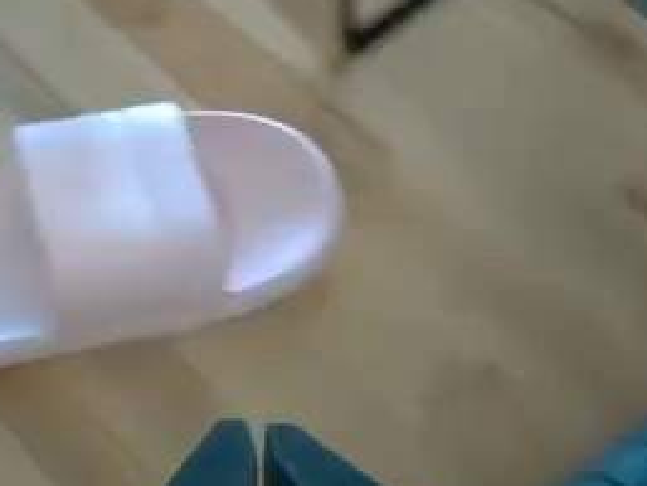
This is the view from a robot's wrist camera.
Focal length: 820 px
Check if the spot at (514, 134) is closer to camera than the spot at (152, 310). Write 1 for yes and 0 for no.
0

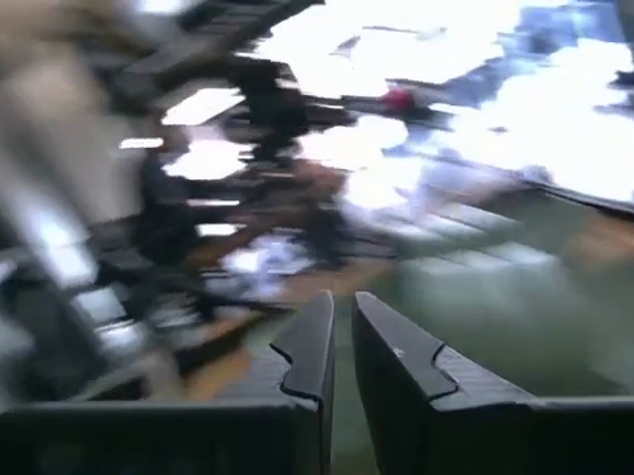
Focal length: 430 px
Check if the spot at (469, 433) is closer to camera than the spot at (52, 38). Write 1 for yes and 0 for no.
1

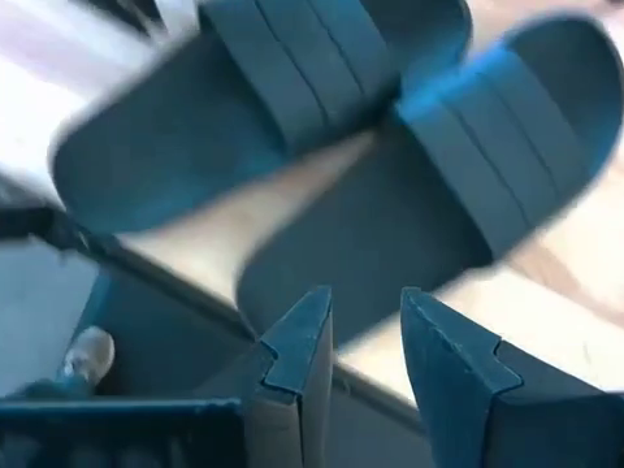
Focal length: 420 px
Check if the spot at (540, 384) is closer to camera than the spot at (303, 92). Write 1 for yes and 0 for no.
1

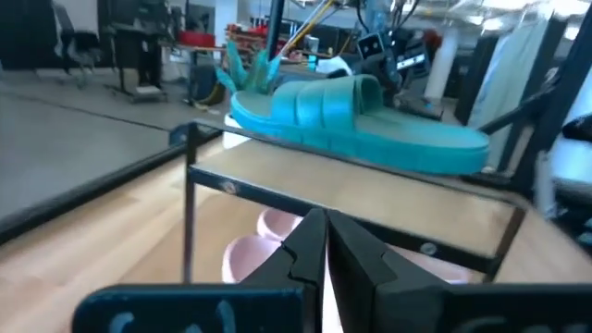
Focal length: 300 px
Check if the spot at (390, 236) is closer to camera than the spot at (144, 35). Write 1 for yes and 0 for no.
1

